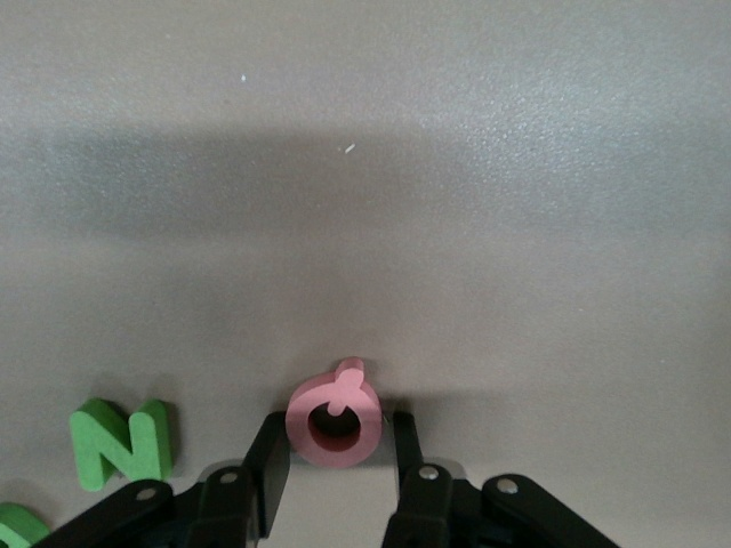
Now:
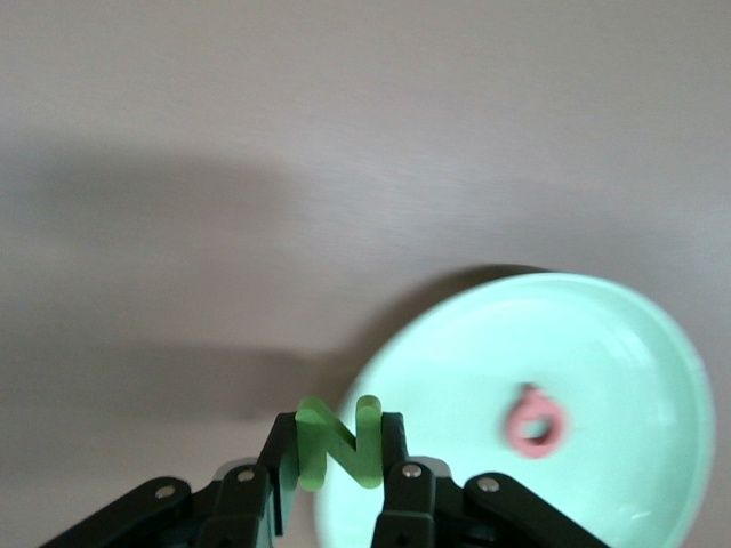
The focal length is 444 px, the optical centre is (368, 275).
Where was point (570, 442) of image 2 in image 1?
out of view
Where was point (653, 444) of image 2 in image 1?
out of view
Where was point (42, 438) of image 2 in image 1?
[467, 301]
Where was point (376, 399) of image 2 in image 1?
moved
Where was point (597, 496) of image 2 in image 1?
out of view
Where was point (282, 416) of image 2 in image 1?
on the gripper
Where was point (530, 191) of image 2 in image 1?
out of view
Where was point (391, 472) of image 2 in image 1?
on the gripper
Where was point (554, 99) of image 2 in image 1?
out of view
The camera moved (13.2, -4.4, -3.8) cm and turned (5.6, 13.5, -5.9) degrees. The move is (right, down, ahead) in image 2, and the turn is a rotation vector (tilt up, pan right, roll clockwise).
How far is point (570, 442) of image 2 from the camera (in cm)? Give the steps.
In image 1: out of view, so can't triangulate
Depth ≈ 23.3 cm
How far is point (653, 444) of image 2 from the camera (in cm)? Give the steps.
In image 1: out of view, so can't triangulate
Depth ≈ 23.5 cm
